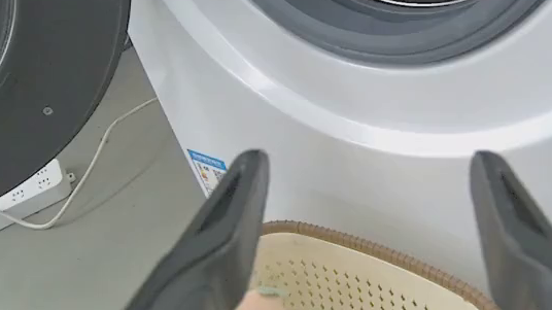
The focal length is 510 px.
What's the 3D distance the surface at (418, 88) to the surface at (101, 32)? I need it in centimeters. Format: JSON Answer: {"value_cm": 28.9}
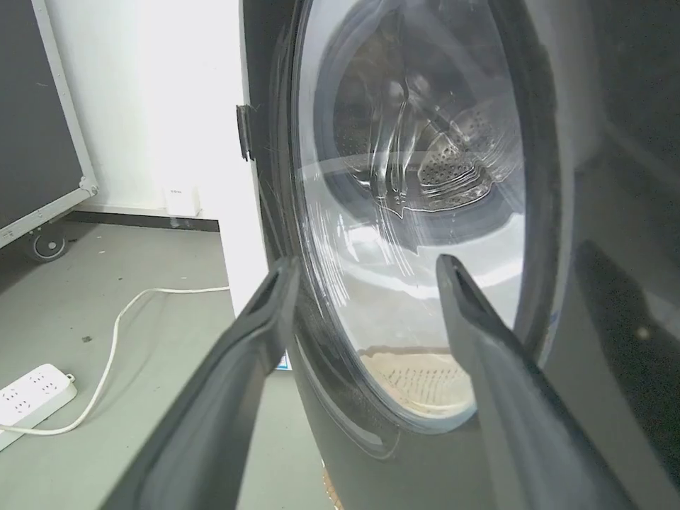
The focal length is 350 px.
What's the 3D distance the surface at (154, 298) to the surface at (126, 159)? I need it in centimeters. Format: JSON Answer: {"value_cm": 47.5}
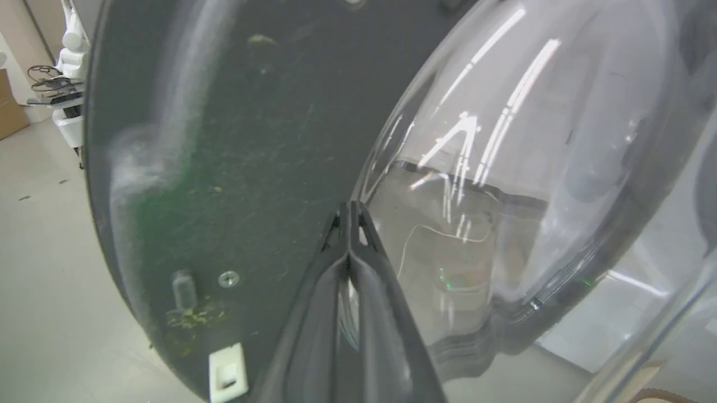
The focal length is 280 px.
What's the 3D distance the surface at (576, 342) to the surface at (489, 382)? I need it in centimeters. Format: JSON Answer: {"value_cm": 18.3}
